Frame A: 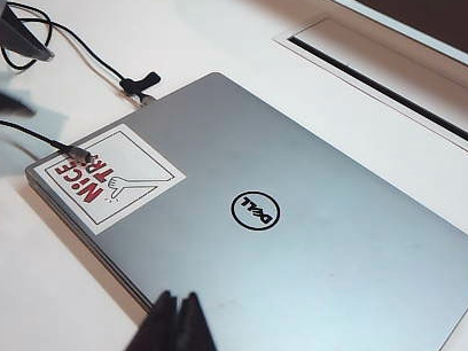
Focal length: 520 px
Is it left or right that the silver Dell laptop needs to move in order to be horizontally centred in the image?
left
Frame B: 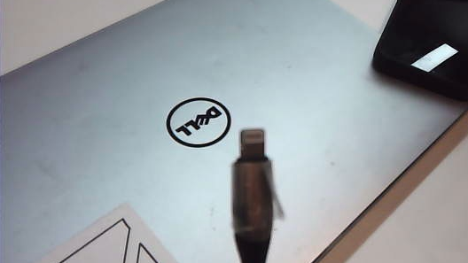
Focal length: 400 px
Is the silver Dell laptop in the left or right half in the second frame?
left
